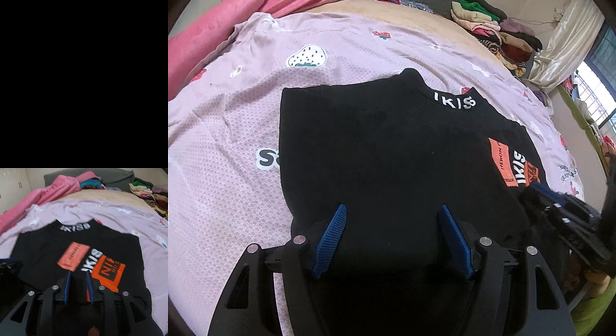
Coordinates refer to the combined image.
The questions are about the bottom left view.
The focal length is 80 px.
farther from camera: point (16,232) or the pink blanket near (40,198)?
the pink blanket near (40,198)
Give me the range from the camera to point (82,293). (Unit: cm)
11.7 cm
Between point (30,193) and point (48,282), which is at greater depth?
point (30,193)
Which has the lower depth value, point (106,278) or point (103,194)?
point (106,278)
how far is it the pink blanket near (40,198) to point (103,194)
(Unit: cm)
71.3 cm
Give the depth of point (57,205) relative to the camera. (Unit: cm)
42.3 cm
